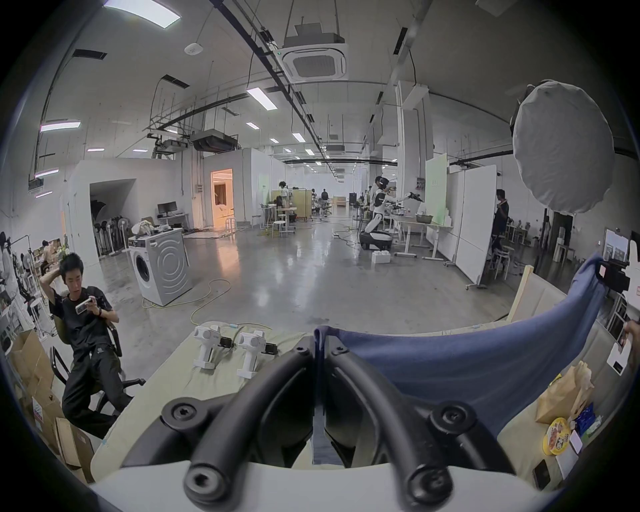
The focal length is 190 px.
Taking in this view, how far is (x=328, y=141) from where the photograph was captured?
690.8 cm

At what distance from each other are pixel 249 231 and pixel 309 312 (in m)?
4.711

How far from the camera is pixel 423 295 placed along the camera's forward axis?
2.153 m

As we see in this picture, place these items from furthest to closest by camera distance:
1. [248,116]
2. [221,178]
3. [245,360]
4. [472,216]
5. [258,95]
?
[221,178]
[248,116]
[258,95]
[472,216]
[245,360]

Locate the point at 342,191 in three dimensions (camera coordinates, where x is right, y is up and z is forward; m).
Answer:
(0.818, 2.354, 6.547)

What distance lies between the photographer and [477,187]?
212.5 cm

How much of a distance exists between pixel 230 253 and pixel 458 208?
15.235 ft

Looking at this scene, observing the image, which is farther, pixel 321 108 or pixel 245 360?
pixel 321 108

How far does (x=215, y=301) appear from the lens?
1990mm

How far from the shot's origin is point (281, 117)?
5454mm

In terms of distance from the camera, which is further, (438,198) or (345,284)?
(438,198)

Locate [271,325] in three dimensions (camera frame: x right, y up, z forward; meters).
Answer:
(-0.454, -0.644, 1.659)

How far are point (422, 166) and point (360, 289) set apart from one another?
15.361ft

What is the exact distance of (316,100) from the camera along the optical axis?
5.026m

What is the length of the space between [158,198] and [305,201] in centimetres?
531.2

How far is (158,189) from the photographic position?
4.674 metres

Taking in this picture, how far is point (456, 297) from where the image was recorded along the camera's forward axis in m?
2.030

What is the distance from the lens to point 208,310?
180.7 cm

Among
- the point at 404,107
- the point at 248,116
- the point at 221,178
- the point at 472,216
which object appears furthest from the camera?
the point at 221,178

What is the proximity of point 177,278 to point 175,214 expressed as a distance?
5.320 metres

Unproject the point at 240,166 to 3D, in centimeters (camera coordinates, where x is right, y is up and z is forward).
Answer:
(-285.3, 328.4, 596.5)

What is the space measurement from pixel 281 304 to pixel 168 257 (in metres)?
1.474

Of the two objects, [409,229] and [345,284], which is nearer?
[345,284]
